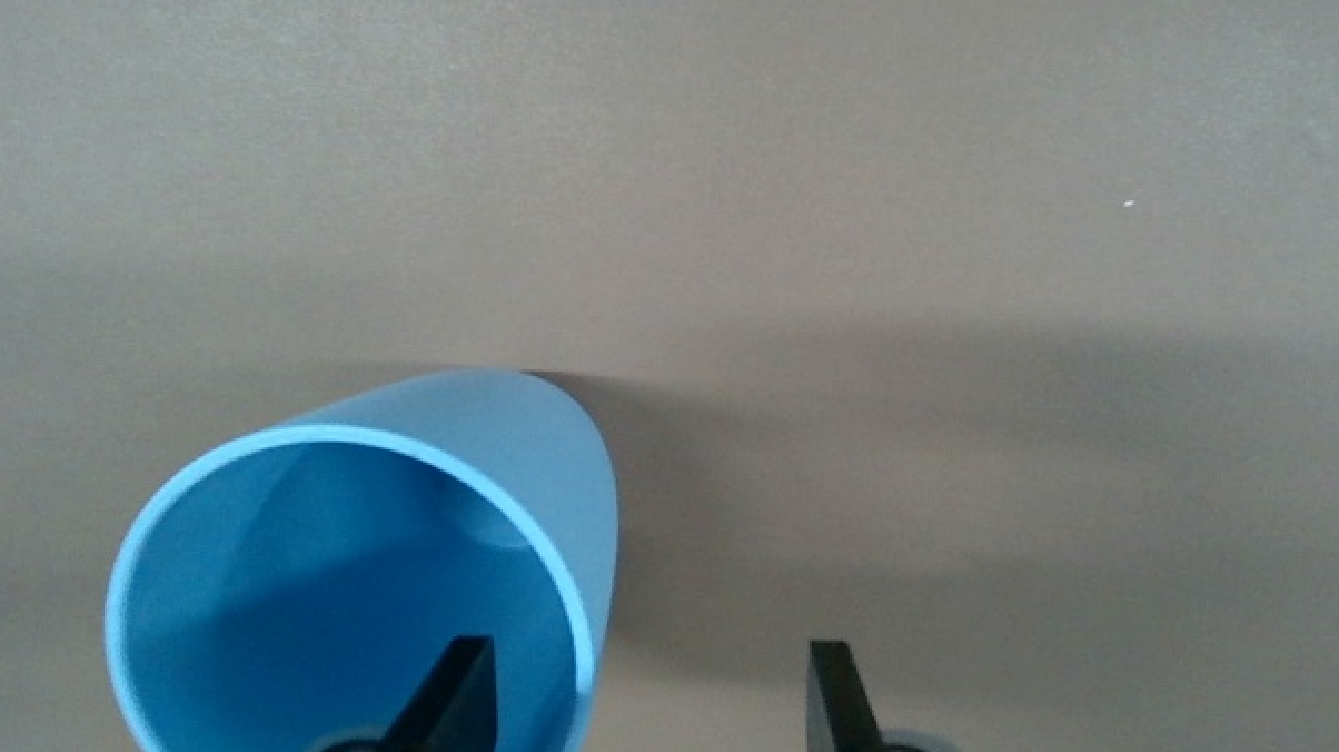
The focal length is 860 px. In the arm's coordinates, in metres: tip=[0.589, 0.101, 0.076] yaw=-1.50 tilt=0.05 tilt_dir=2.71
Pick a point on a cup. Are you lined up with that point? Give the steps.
Cup: at (294, 579)
Where the gripper would land: (679, 536)
Offset right in the image ≈ -0.080 m
Offset up in the image ≈ 0.013 m (as if seen from straight overhead; perspective puts the point's pixel below the landing spot)
Image right, in the arm's axes = (cos(yaw), sin(yaw)) = (cos(-1.50), sin(-1.50)) = (0.071, -0.997)
Image up, in the arm's axes = (-sin(yaw), cos(yaw)) = (0.997, 0.071)
Move = offset right × image right + offset up × image up = -0.080 × (0.071, -0.997) + 0.013 × (0.997, 0.071) = (0.007, 0.081) m
New position = tip + move = (0.589, 0.101) + (0.007, 0.081) = (0.596, 0.182) m
Distance to move = √(0.007² + 0.081²) = 0.081 m
Lined up (within 0.02 m)? 0.081 ≥ 0.02, so no
